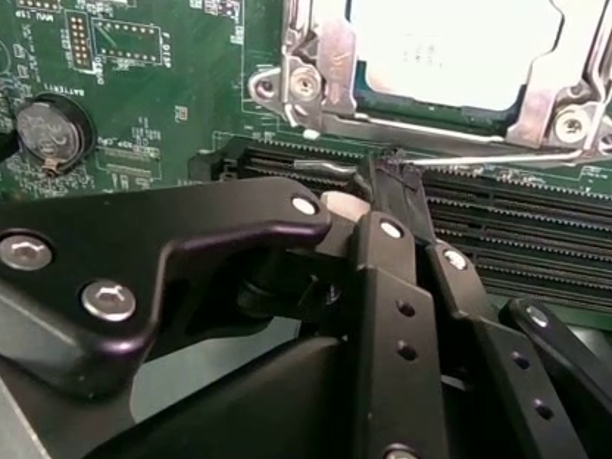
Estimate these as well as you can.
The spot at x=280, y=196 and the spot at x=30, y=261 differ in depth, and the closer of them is the spot at x=30, y=261.
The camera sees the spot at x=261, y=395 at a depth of 75mm.
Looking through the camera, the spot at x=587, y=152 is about 150mm away.
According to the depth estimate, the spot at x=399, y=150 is 161mm from the camera.
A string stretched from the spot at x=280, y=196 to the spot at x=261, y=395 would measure 46mm.
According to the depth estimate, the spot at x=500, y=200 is 162mm from the camera.
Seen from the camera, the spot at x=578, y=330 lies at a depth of 182mm.
